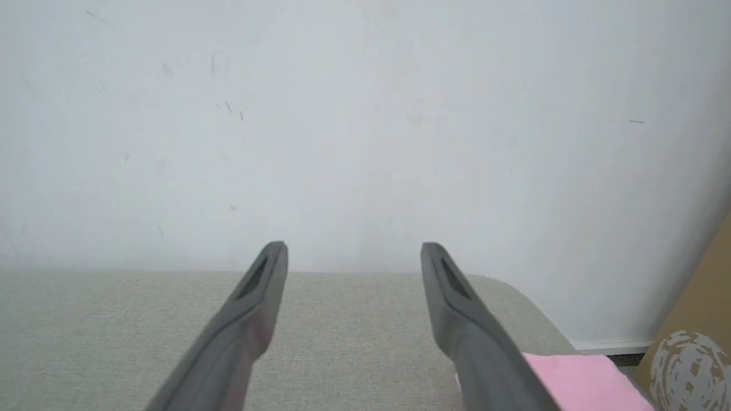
### the spot at pixel column 55, row 402 further from lens than the spot at pixel column 144, row 41
(Y/N)
N

### Along the viewing direction, how far away is the spot at pixel column 389, row 89?
51.9 cm

### Depth to the spot at pixel column 80, row 285, please.
41.0 cm

### For this image, is the spot at pixel column 573, row 129 less than 40 cm away from the camera? (Y/N)
N

### Range to the spot at pixel column 332, row 185?
57.4 cm

### What is the distance between the spot at pixel column 389, row 89 and the spot at pixel column 144, row 41, measured point to point?
34.4 cm

### How far does the spot at pixel column 185, row 192 lie from the point of view of this shot?
55.2 cm

